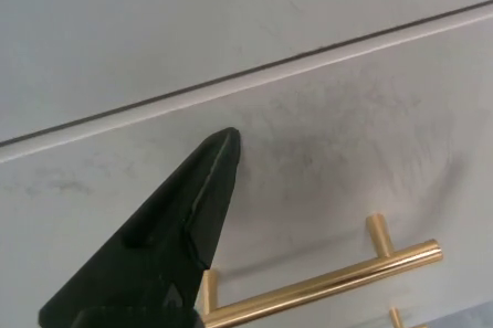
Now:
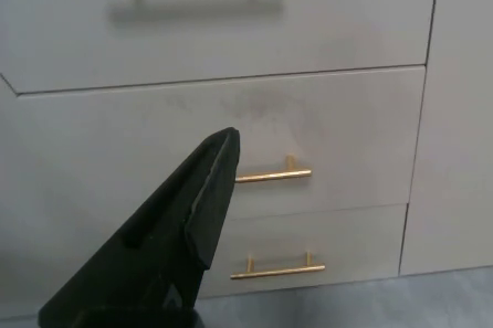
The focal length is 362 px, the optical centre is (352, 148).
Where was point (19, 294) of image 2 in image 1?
out of view
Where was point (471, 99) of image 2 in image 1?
out of view
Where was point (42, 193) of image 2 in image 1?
out of view
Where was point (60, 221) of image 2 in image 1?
out of view
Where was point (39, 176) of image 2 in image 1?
out of view
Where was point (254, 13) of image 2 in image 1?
out of view
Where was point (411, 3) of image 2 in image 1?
out of view
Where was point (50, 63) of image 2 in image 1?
out of view
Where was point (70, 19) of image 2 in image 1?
out of view
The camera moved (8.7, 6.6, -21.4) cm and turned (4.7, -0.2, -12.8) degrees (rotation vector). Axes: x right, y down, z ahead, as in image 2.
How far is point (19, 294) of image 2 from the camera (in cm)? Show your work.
In image 1: out of view, so can't triangulate
Depth ≈ 62.7 cm
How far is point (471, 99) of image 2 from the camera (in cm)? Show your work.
In image 1: out of view, so can't triangulate
Depth ≈ 41.2 cm
